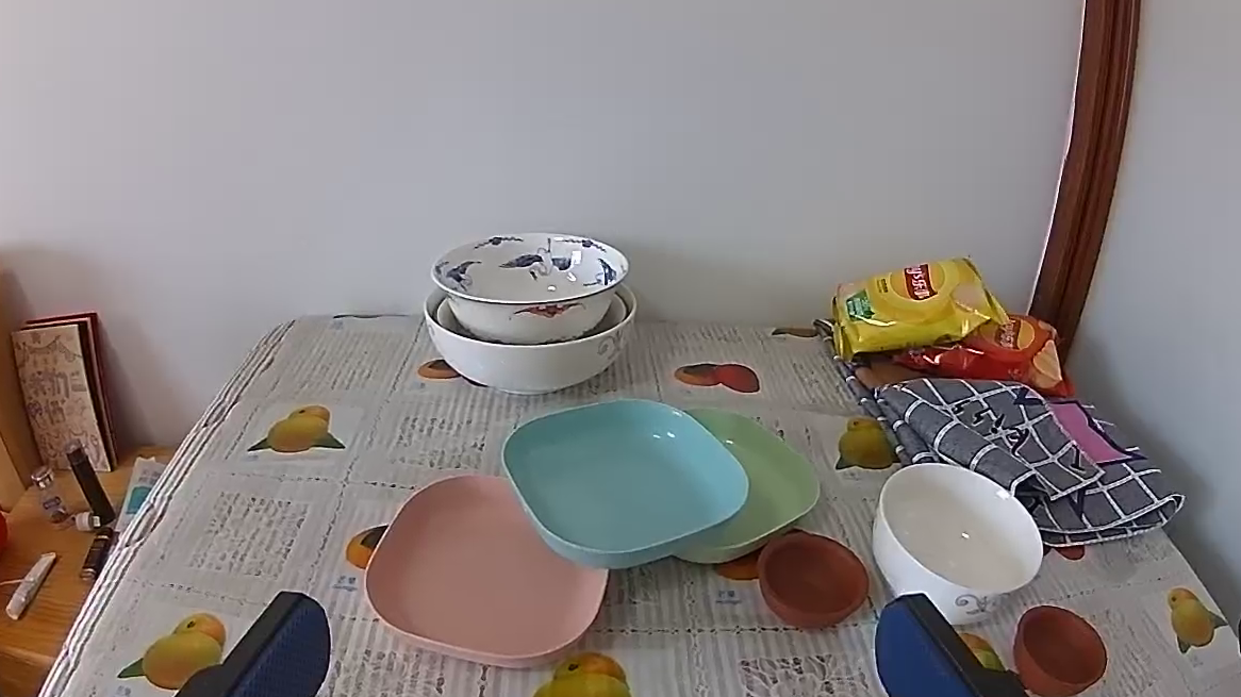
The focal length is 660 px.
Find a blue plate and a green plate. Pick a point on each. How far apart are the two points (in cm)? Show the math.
Blue plate: at (617, 481), depth ≈ 43.9 cm
Green plate: at (783, 481), depth ≈ 47.2 cm
Gap across the image ≈ 12.4 cm
Depth gap = 47.2 − 43.9 = 3.3 cm
Distance = √(gap across the image² + depth gap²) = √(12.4² + 3.3²) = 12.8 cm
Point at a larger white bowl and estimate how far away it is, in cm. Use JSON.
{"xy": [955, 538], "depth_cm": 41.4}
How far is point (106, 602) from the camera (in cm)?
34.3
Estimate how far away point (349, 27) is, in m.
0.542
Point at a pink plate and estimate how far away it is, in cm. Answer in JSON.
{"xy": [464, 577], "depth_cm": 39.5}
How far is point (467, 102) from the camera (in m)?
0.602
